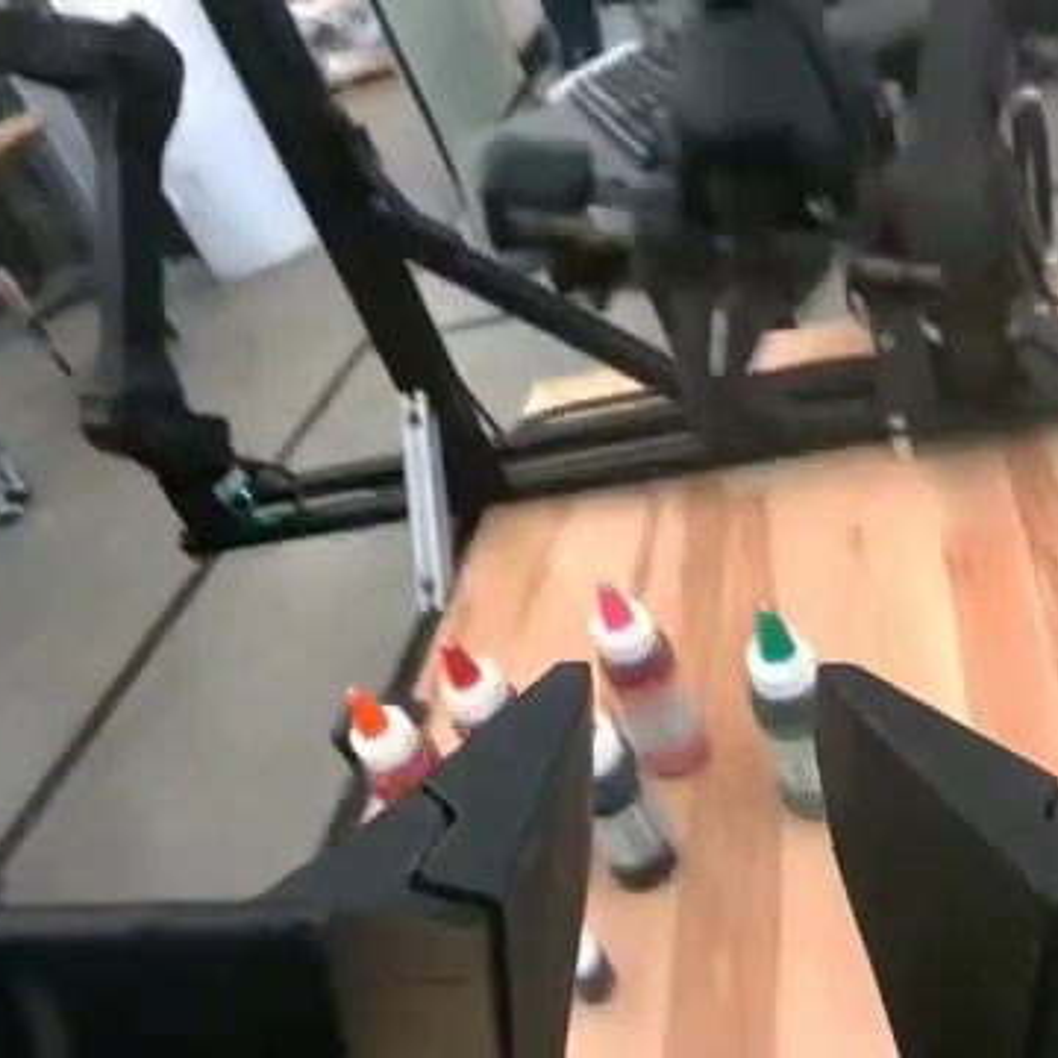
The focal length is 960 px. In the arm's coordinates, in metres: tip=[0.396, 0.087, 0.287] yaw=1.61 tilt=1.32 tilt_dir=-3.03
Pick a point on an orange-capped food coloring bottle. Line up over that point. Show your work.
Orange-capped food coloring bottle: at (392, 747)
Where the gripper would land: below the image
Offset right in the image ≈ -0.171 m
Offset up in the image ≈ 0.213 m
Image right, in the arm's axes = (cos(yaw), sin(yaw)) = (cos(1.61), sin(1.61)) = (-0.039, 0.999)
Image up, in the arm's axes = (-sin(yaw), cos(yaw)) = (-0.999, -0.039)
Move = offset right × image right + offset up × image up = -0.171 × (-0.039, 0.999) + 0.213 × (-0.999, -0.039) = (-0.206, -0.179) m
Goal = tip + move = (0.396, 0.087) + (-0.206, -0.179) = (0.190, -0.092) m
Length of the move = √((-0.206)² + (-0.179)²) = 0.273 m
Already lined up (within 0.02 m)? 0.273 ≥ 0.02, so no
